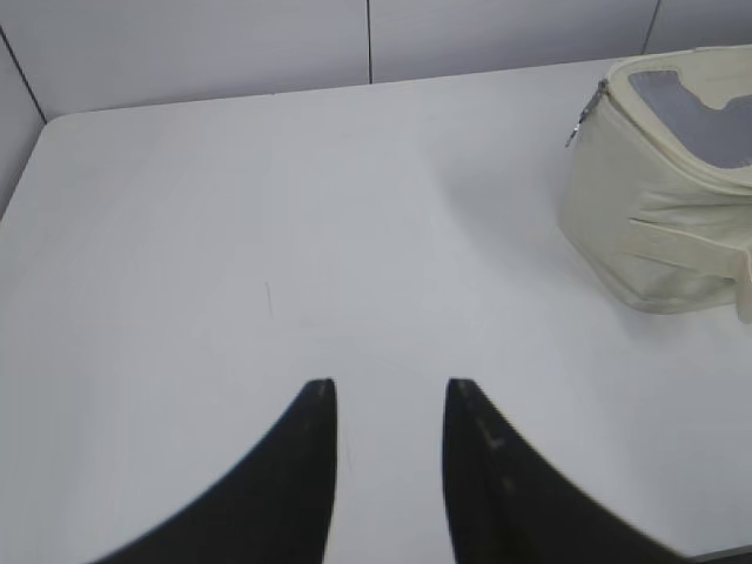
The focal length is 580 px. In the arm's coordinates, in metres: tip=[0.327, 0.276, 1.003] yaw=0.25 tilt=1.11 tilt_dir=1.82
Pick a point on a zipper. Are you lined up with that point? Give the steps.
Zipper: at (602, 88)
Spot straight below the gripper: below the image
Error right in the image ≈ 0.158 m
Error up in the image ≈ 0.325 m
Image right, in the arm's axes = (cos(yaw), sin(yaw)) = (cos(0.25), sin(0.25)) = (0.969, 0.247)
Image up, in the arm's axes = (-sin(yaw), cos(yaw)) = (-0.247, 0.969)
Move = error right × image right + error up × image up = 0.158 × (0.969, 0.247) + 0.325 × (-0.247, 0.969) = (0.073, 0.354) m
Target = tip + move = (0.327, 0.276) + (0.073, 0.354) = (0.400, 0.630) m
Length of the move = √(0.073² + 0.354²) = 0.361 m
Lined up (within 0.02 m)? 0.361 ≥ 0.02, so no
